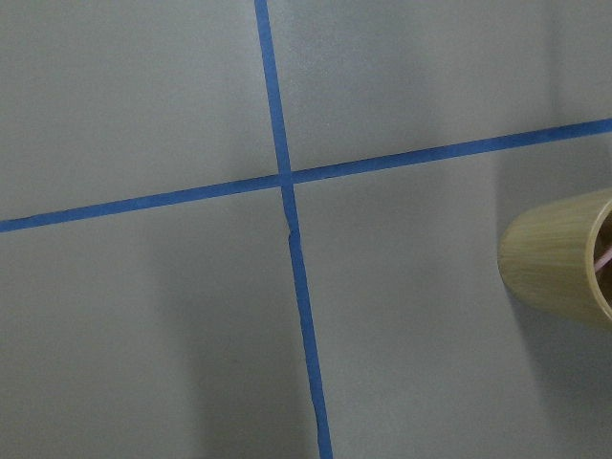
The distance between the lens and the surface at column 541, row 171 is 33.8 centimeters.
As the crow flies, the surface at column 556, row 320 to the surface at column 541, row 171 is 11.4 centimeters.
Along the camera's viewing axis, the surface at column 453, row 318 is 34.2 centimeters out.
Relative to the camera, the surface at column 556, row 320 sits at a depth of 33.5 centimeters.
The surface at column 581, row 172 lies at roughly 33.5 centimeters from the camera.
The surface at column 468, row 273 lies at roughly 34.1 centimeters from the camera.
